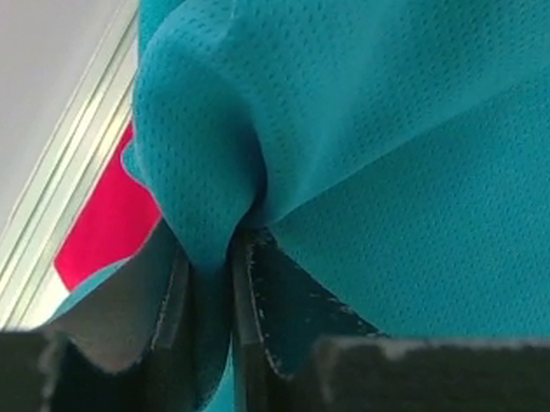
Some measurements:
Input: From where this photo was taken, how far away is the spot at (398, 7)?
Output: Looks like 11.9 cm.
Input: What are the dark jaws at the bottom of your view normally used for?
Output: Gripping and holding things
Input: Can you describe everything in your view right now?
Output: My dark gripper fingers are at the bottom of the view, with a bunched fold of teal, textured fabric between them. More of the fabric spreads out to the right. On the left there's something bright red or pink, a pale ridged strip running diagonally, and a plain greyish surface in the corner.
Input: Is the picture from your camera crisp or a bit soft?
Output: A bit soft, especially up close
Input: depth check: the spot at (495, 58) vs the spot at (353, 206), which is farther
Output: The spot at (353, 206), I'd say.
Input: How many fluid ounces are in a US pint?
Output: 16 fluid ounces
